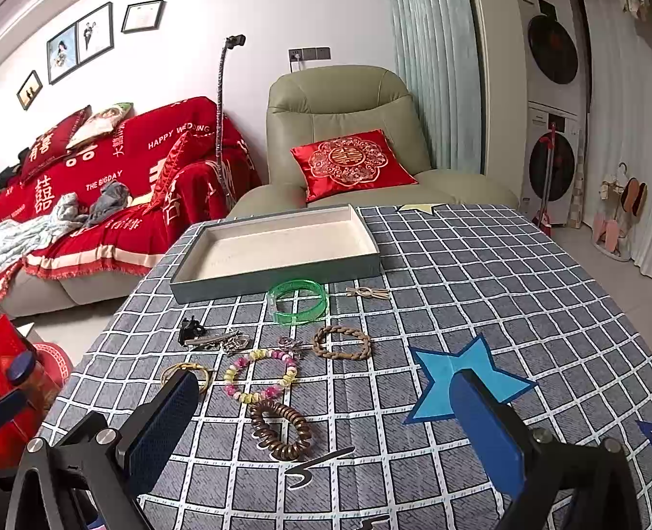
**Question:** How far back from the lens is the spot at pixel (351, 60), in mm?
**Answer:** Depth: 1585 mm.

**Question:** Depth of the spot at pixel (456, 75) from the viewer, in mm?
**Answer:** Maybe 1018 mm.

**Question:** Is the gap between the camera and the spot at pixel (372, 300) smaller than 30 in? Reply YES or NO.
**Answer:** YES

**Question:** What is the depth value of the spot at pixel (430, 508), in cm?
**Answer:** Its depth is about 14.3 cm.

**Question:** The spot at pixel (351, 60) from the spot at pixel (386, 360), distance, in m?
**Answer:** ~1.932 m

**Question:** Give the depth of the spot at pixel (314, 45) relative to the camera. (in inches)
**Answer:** Somewhere near 59.5 in.

